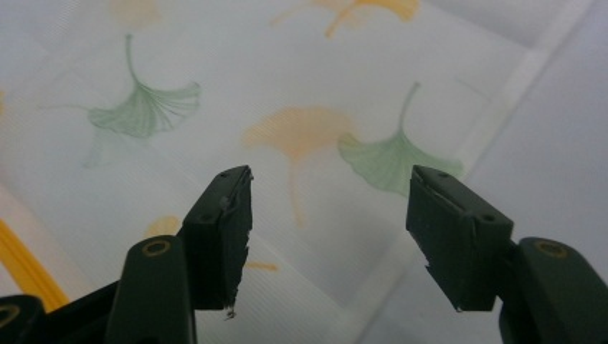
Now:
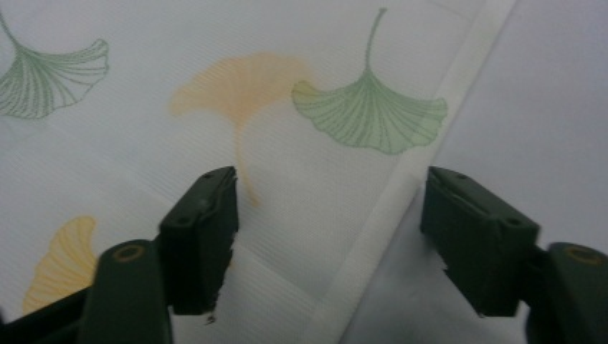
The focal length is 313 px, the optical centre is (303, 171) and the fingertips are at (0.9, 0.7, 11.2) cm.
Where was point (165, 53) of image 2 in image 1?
[243, 98]
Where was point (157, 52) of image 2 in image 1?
[237, 96]
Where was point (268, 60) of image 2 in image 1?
[322, 113]
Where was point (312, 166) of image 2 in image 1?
[346, 202]
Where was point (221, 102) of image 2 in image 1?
[282, 141]
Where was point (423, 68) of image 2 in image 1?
[446, 134]
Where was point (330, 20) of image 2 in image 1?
[374, 87]
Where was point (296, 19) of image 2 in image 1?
[347, 83]
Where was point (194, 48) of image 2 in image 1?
[265, 96]
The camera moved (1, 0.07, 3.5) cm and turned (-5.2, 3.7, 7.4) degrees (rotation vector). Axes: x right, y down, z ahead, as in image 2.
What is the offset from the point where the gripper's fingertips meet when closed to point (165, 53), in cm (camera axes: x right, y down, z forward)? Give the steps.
Match in image 1: (243, 98)
Lens distortion: small
Corrected for the turn = (243, 98) rotated by (5.2, -3.7, -7.4) degrees = (209, 76)
Parallax in x = 209 - 165 = 44 px
Pixels from centre = 209 - 303 = -94 px
Depth = (focal length × move right - pixels from centre × move ahead) / parallax = (313 × 1 - (-94) × 3.5) / 44 = (313 - (-329)) / 44 = 642 / 44 = 14.6 cm
Right of the camera = (x - centre x) × depth / focal length = (165 - 303) × 14.6 / 313 = -6.4 cm
Down from the camera = (y - centre y) × depth / focal length = (53 - 171) × 14.6 / 313 = -5.5 cm
From the fingertips = (right, down, depth) - fingertips = (-6.4, -5.5, 14.6) - (0.9, 0.7, 11.2) = (-7.3, -6.2, 3.4) cm
Between the fingers? no
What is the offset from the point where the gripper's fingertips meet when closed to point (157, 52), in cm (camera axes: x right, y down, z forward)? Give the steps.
Match in image 1: (237, 96)
Lens distortion: small
Corrected for the turn = (237, 96) rotated by (5.2, -3.7, -7.4) degrees = (202, 75)
Parallax in x = 202 - 157 = 45 px
Pixels from centre = 202 - 303 = -101 px
Depth = (focal length × move right - pixels from centre × move ahead) / parallax = (313 × 1 - (-101) × 3.5) / 45 = (313 - (-353.5)) / 45 = 666.5 / 45 = 14.8 cm
Right of the camera = (x - centre x) × depth / focal length = (157 - 303) × 14.8 / 313 = -6.9 cm
Down from the camera = (y - centre y) × depth / focal length = (52 - 171) × 14.8 / 313 = -5.6 cm
From the fingertips = (right, down, depth) - fingertips = (-6.9, -5.6, 14.8) - (0.9, 0.7, 11.2) = (-7.8, -6.3, 3.6) cm
Between the fingers? no
